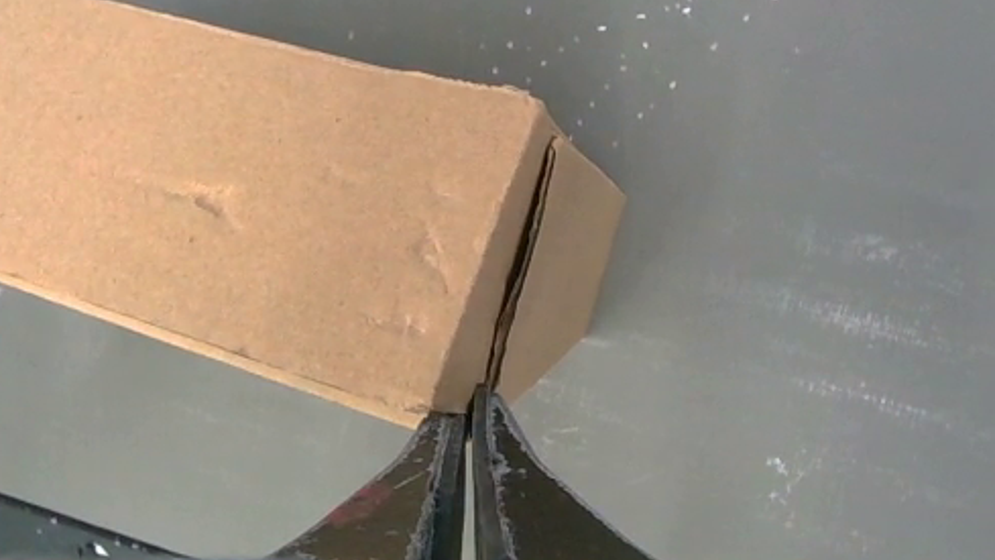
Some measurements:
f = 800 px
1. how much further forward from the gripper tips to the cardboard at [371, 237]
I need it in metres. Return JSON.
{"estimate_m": 0.023}
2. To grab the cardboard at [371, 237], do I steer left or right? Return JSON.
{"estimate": "left"}
